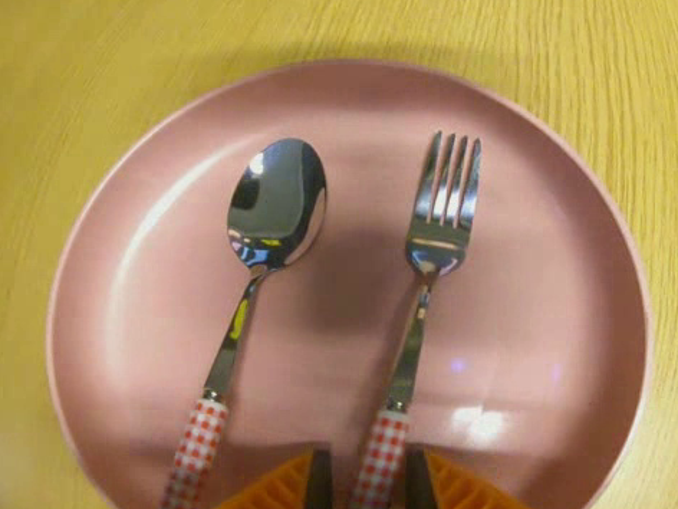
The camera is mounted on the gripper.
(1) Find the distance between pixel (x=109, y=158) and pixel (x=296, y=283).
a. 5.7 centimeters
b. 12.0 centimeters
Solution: b. 12.0 centimeters
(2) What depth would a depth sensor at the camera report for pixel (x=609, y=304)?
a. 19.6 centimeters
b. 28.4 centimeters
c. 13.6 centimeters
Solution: c. 13.6 centimeters
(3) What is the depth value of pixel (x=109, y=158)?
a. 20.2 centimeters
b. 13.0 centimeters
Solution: a. 20.2 centimeters
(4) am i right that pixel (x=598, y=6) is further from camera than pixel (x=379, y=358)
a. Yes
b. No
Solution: a. Yes
